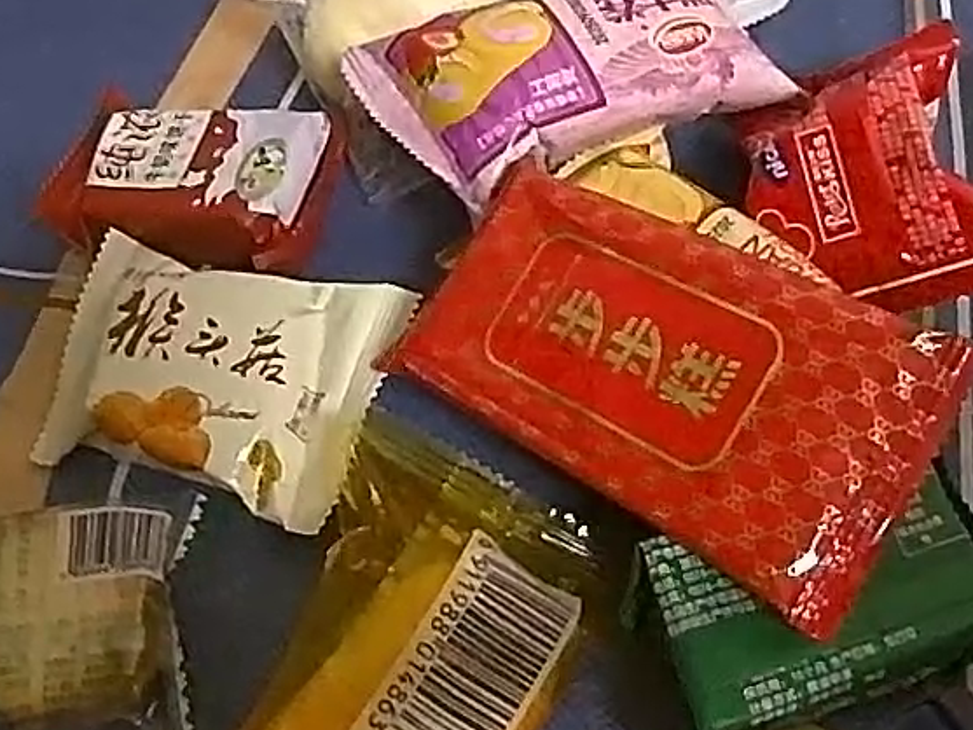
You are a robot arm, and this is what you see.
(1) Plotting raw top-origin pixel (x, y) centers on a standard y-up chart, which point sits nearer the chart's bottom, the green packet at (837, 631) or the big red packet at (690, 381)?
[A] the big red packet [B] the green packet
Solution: [A] the big red packet
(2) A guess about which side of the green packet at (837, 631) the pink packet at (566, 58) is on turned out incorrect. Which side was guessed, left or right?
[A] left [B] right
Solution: [B] right
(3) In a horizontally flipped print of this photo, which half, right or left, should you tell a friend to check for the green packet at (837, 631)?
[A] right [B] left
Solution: [B] left
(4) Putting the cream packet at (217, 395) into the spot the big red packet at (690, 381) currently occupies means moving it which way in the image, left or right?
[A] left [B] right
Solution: [B] right
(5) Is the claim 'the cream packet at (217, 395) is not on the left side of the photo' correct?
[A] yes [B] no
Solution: [B] no
